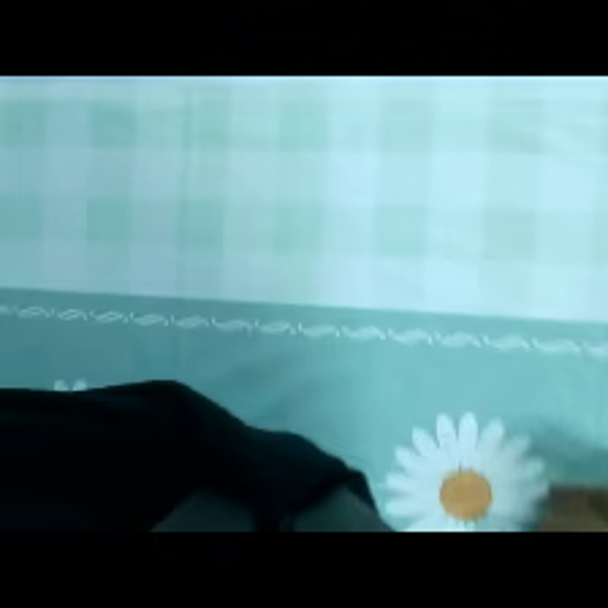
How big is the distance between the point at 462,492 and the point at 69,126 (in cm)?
44.8

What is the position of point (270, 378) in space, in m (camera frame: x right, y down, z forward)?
(0.005, 0.034, 0.510)

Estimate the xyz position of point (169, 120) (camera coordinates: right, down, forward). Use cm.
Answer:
(-8.0, -18.4, 52.6)

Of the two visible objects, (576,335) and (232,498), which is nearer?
(232,498)

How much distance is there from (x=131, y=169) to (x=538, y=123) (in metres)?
0.33

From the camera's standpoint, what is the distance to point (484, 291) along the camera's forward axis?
48.4 cm

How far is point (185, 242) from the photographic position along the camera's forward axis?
0.52 meters

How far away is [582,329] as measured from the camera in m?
0.47

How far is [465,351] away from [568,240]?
0.11 meters

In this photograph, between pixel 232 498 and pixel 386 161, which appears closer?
pixel 232 498

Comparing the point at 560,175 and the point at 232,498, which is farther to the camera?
the point at 560,175

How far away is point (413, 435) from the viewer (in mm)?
492

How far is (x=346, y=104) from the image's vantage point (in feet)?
1.64

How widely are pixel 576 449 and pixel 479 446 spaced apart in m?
0.07

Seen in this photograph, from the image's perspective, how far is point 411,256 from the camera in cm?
49.2

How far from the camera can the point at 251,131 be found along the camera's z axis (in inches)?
20.30

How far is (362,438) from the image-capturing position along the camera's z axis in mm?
498

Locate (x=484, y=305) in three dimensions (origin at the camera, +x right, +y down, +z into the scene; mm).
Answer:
(171, -25, 484)

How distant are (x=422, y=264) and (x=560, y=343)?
120 mm

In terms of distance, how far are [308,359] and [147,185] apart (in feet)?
0.66

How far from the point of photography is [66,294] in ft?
1.76
